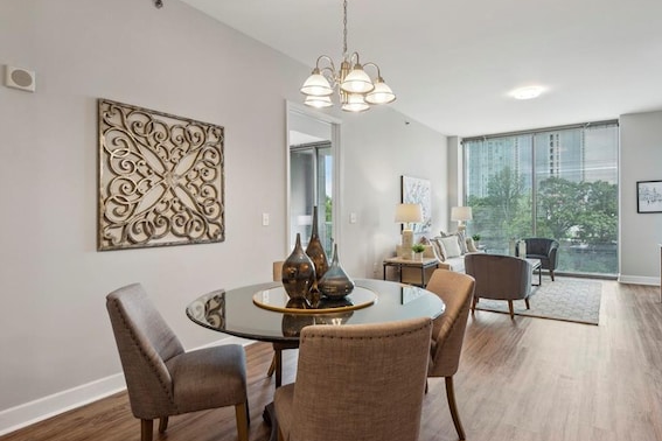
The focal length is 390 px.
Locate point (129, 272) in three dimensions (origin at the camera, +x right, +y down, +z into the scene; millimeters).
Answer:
(-1338, 345, 2633)

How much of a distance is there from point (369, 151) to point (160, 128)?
2918 mm

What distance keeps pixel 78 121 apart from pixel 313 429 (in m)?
2.26

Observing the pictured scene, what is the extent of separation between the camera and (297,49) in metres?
3.67

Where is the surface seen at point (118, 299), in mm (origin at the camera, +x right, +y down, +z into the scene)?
(-818, 304, 1531)

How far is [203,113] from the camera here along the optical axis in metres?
3.06

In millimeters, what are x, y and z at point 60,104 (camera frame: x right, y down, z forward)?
(-1563, -672, 2310)

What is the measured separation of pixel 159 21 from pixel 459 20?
226 centimetres

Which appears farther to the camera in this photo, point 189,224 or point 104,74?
point 189,224

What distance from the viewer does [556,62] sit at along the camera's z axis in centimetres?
391

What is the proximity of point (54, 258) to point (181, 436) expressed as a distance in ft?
4.08

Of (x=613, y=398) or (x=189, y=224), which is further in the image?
(x=189, y=224)

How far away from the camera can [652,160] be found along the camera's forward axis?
593cm

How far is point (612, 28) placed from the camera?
3.19 m

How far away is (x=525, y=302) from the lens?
455 cm

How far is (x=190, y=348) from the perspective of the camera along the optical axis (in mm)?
3045

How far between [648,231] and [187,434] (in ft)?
23.1

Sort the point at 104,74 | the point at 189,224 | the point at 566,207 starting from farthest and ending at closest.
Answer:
the point at 566,207, the point at 189,224, the point at 104,74

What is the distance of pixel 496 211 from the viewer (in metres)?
7.59

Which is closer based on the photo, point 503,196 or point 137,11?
point 137,11

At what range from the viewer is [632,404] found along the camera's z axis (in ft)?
7.38

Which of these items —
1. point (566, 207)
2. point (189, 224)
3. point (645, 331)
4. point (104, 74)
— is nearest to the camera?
point (104, 74)

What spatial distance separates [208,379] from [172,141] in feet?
5.92
